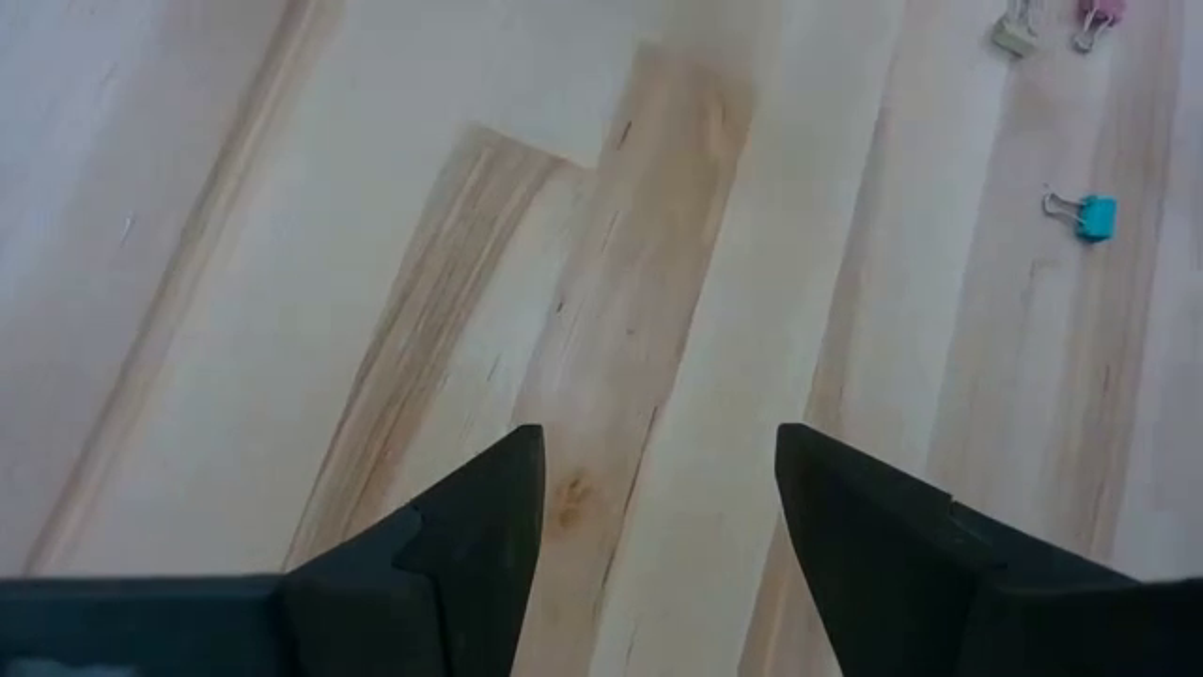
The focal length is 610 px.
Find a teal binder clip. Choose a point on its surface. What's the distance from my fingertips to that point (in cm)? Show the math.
Where the fingertips would meet: pixel (663, 451), depth: about 11.0 cm
Teal binder clip: pixel (1093, 213), depth: about 22.2 cm
Forward = object depth - fingertip depth = 22.2 - 11.0 = 11.2 cm
Right of the fingertips: about 16.9 cm
Down from the fingertips: about -6.7 cm
Distance = sqrt(forward^2 + right^2 + down^2) = sqrt(11.2^2 + 16.9^2 + (-6.7)^2) = 21.4 cm
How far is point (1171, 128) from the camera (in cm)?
23.8
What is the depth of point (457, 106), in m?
0.184
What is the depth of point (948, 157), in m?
0.216
